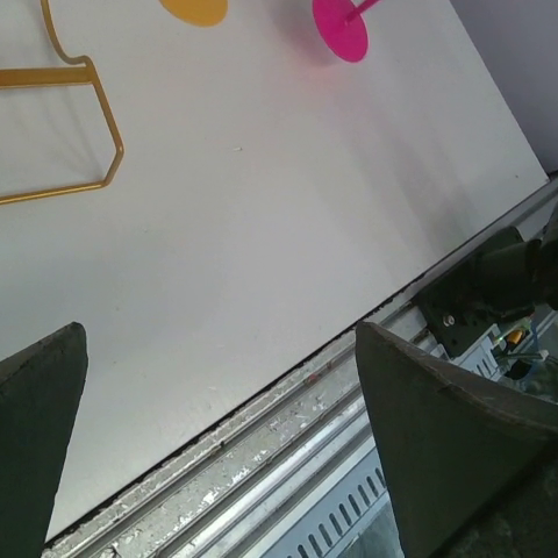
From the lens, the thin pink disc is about 16 in away.
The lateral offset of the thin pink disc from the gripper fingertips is 4 in right.
